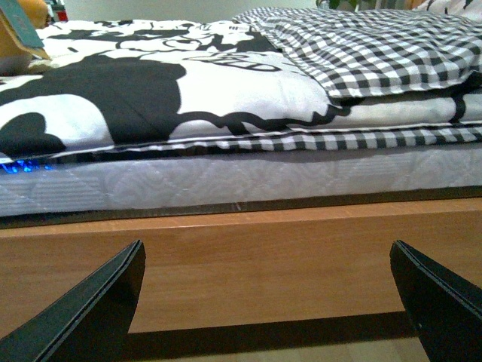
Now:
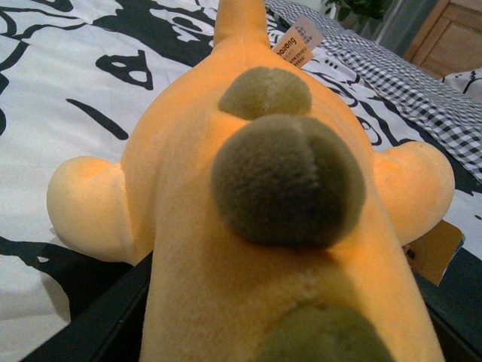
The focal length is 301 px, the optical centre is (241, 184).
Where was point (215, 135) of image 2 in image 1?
out of view
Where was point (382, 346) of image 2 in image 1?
on the gripper
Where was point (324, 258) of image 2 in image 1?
out of view
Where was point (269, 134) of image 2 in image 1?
out of view
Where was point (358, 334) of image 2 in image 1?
out of view
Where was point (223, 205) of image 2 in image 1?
out of view
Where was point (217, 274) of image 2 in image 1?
out of view
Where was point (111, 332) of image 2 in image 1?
on the gripper
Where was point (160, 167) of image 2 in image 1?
out of view
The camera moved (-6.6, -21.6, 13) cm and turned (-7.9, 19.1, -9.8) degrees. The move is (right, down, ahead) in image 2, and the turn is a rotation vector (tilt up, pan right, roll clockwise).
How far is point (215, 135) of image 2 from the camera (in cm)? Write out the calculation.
In image 1: out of view, so can't triangulate
Depth ≈ 7.0 cm
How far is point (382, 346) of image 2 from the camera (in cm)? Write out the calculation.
In image 1: it moves with the camera, so can't triangulate
Depth ≈ 5.1 cm
